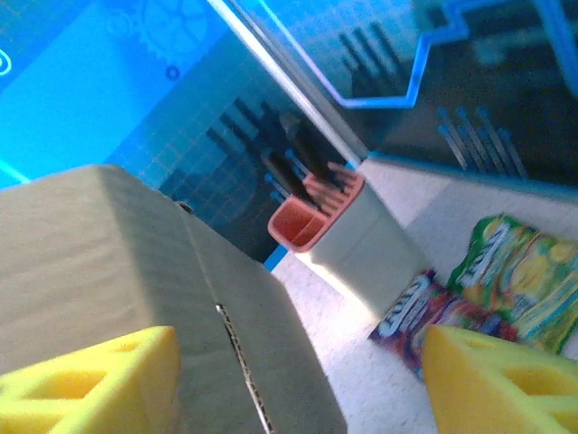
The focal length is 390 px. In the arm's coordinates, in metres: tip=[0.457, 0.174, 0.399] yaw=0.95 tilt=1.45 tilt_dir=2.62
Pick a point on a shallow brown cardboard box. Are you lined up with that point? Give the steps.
Shallow brown cardboard box: at (91, 260)
Going straight down, the gripper lands: below the picture
Error right in the picture ≈ -0.053 m
Error up in the picture ≈ 0.032 m
Picture right, in the arm's axes = (cos(yaw), sin(yaw)) = (cos(0.95), sin(0.95)) = (0.582, 0.813)
Picture up, in the arm's axes = (-sin(yaw), cos(yaw)) = (-0.813, 0.582)
Move = error right × picture right + error up × picture up = -0.053 × (0.582, 0.813) + 0.032 × (-0.813, 0.582) = (-0.057, -0.024) m
Target = tip + move = (0.457, 0.174) + (-0.057, -0.024) = (0.400, 0.150) m
Length of the move = √((-0.057)² + (-0.024)²) = 0.062 m
Lined up (within 0.02 m)? 0.062 ≥ 0.02, so no
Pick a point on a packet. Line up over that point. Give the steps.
Packet: at (538, 277)
Going straight down, the gripper lands: below the picture
Error right in the picture ≈ 0.066 m
Error up in the picture ≈ 0.240 m
Picture right, in the arm's axes = (cos(yaw), sin(yaw)) = (cos(0.95), sin(0.95)) = (0.582, 0.813)
Picture up, in the arm's axes = (-sin(yaw), cos(yaw)) = (-0.813, 0.582)
Move = error right × picture right + error up × picture up = 0.066 × (0.582, 0.813) + 0.240 × (-0.813, 0.582) = (-0.157, 0.193) m
Target = tip + move = (0.457, 0.174) + (-0.157, 0.193) = (0.300, 0.367) m
Length of the move = √((-0.157)² + 0.193²) = 0.249 m
Already lined up (within 0.02 m)? 0.249 ≥ 0.02, so no
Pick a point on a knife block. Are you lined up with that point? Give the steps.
Knife block: at (350, 242)
Going straight down, the gripper lands: below the picture
Error right in the picture ≈ -0.094 m
Error up in the picture ≈ 0.305 m
Picture right, in the arm's axes = (cos(yaw), sin(yaw)) = (cos(0.95), sin(0.95)) = (0.582, 0.813)
Picture up, in the arm's axes = (-sin(yaw), cos(yaw)) = (-0.813, 0.582)
Move = error right × picture right + error up × picture up = -0.094 × (0.582, 0.813) + 0.305 × (-0.813, 0.582) = (-0.303, 0.101) m
Target = tip + move = (0.457, 0.174) + (-0.303, 0.101) = (0.154, 0.275) m
Length of the move = √((-0.303)² + 0.101²) = 0.319 m
Lined up (within 0.02 m)? 0.319 ≥ 0.02, so no
